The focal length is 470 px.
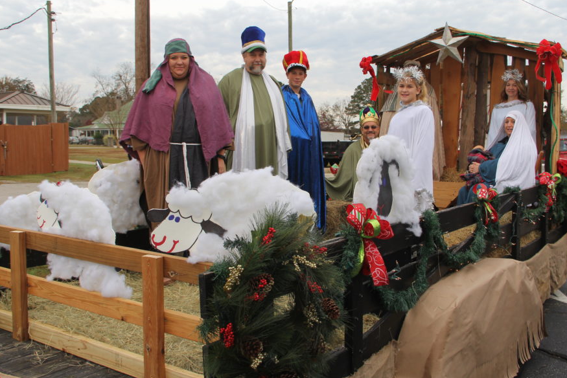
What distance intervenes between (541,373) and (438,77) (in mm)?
4173

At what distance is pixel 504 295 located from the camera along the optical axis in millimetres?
2660

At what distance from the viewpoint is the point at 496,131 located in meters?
5.30

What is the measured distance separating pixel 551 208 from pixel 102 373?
3909mm

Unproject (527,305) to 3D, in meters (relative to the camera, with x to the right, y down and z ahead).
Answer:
(1.51, 0.72, 2.92)

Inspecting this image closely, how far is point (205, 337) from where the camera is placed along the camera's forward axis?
1431mm

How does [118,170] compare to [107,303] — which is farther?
[118,170]

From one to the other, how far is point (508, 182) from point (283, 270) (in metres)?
3.28

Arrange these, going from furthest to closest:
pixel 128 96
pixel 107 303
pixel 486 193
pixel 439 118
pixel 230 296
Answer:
pixel 128 96 > pixel 439 118 > pixel 486 193 > pixel 107 303 > pixel 230 296

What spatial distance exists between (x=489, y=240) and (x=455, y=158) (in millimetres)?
3295

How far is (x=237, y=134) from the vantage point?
3.58m

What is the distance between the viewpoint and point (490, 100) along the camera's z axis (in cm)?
586

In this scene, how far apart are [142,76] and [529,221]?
162 inches

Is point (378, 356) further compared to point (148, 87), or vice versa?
point (148, 87)

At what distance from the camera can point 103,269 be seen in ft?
6.81

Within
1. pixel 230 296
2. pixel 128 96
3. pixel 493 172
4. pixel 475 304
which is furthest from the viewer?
pixel 128 96

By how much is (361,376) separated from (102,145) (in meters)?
54.5

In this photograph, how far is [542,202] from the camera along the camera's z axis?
403 centimetres

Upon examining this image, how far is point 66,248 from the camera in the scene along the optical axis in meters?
2.19

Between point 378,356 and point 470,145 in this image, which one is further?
point 470,145

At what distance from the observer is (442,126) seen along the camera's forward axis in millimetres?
6319

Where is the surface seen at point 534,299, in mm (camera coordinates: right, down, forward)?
(1609, 707, 3008)

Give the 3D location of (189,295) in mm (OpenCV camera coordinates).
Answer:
(-578, 655, 2898)
